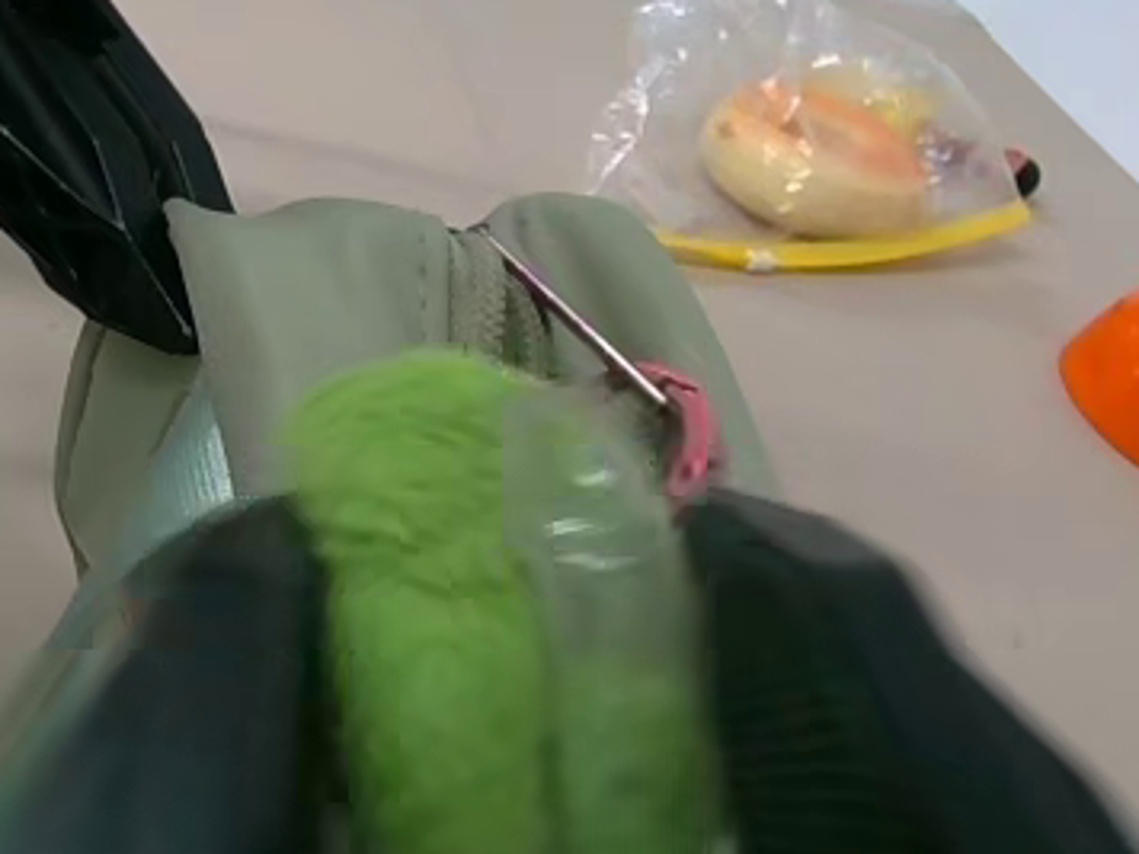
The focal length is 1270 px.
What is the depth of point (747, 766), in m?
0.080
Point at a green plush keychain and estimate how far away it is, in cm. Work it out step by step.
Position in the image: (510, 586)
Opposite edges: (350, 802), (701, 732)
Size in pixels = √((701 - 350)² + (802 - 732)²) = 358 px
True size ≈ 2.4 cm
Distance from the camera = focal length × true size / size in pixels = 1270 × 2.4 / 358 = 8.5 cm
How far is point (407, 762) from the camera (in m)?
0.079
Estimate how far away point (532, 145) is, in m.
0.508
